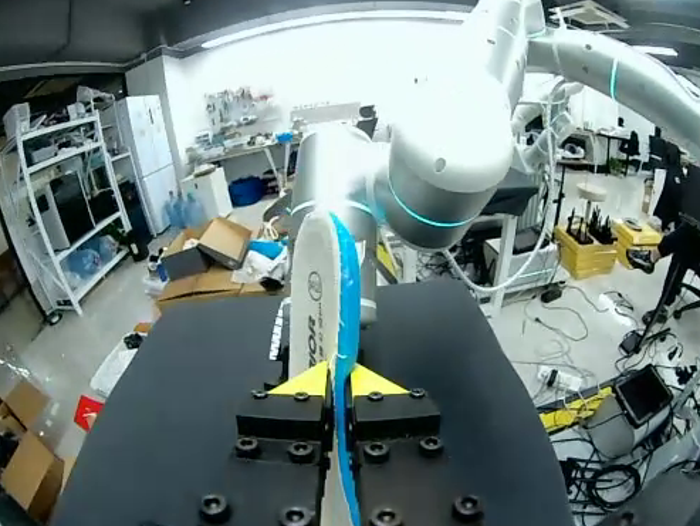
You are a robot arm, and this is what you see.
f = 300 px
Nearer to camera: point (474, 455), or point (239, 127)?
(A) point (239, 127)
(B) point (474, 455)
(B) point (474, 455)

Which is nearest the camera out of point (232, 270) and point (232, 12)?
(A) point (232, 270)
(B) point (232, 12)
(A) point (232, 270)

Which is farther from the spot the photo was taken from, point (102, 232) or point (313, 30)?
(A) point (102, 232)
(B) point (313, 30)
(B) point (313, 30)

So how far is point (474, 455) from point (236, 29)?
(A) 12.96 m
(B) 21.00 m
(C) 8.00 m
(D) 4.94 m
(D) 4.94 m

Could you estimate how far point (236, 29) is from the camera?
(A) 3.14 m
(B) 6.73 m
(A) 3.14 m

